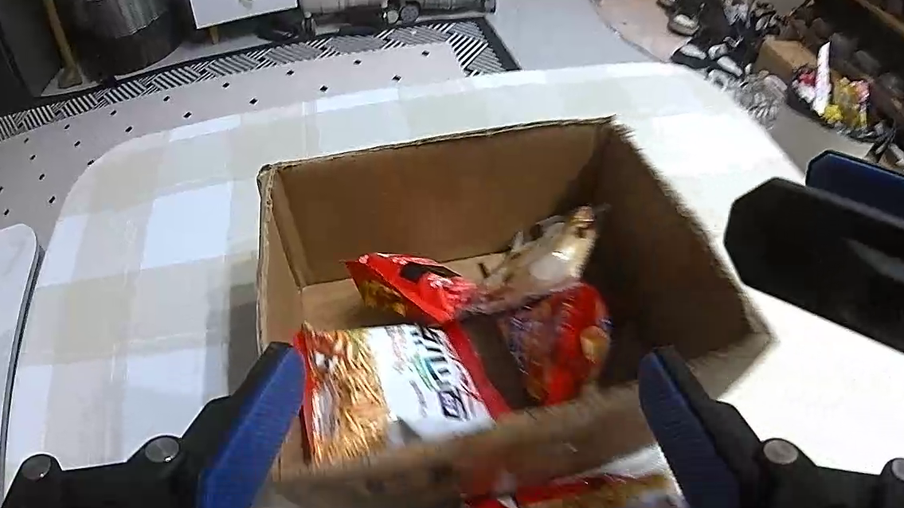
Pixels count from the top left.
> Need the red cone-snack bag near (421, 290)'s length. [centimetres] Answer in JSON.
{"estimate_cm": 6.6}
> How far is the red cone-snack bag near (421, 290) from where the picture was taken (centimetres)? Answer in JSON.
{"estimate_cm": 23.7}
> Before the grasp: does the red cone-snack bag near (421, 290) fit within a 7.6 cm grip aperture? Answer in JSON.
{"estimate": true}
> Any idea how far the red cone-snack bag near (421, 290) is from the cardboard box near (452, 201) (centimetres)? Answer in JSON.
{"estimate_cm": 6.2}
